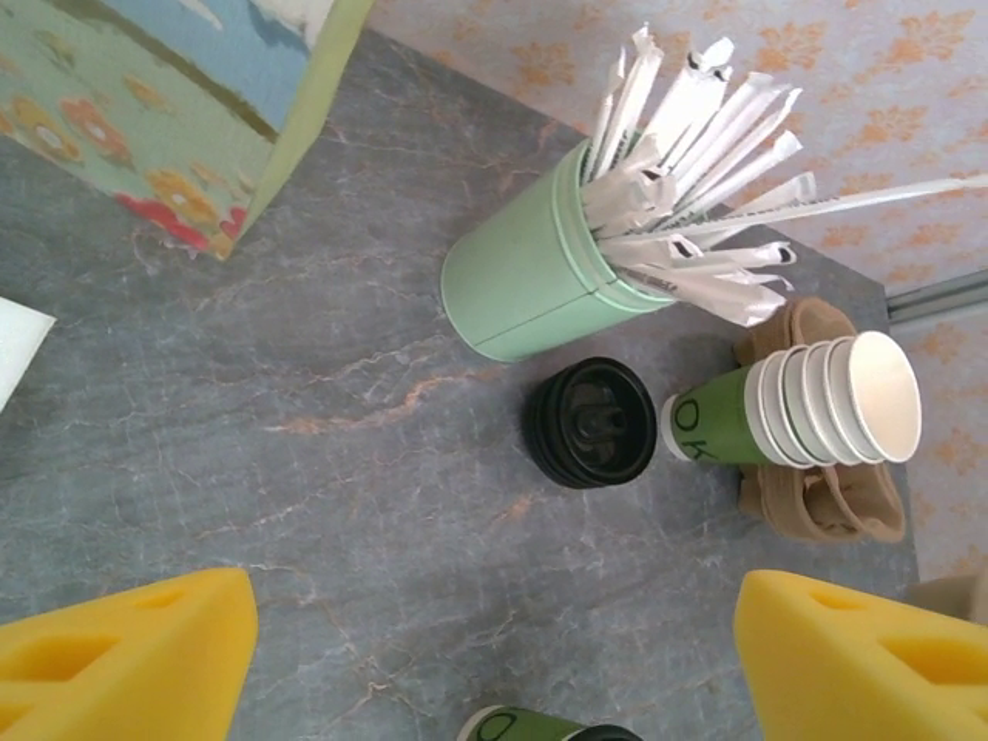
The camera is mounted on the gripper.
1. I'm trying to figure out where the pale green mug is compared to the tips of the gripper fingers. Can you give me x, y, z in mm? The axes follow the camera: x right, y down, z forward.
[28, -86, 268]
